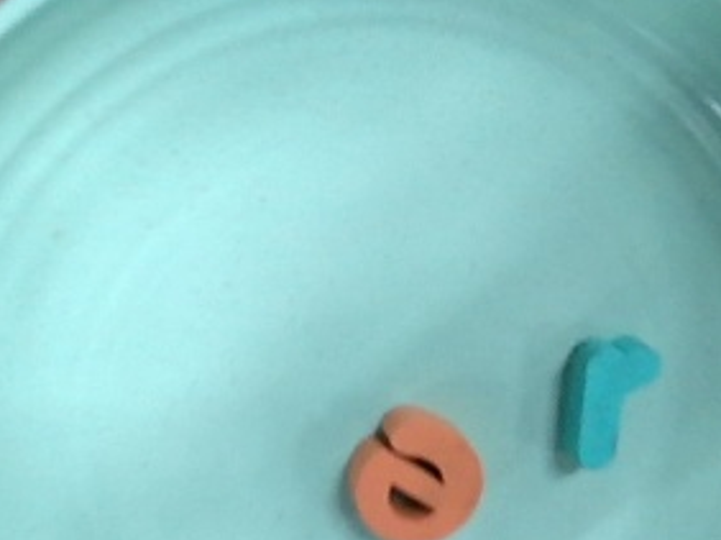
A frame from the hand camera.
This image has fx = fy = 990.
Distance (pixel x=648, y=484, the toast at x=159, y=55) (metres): not in view
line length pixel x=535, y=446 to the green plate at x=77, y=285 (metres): 0.094
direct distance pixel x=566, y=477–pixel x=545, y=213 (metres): 0.055
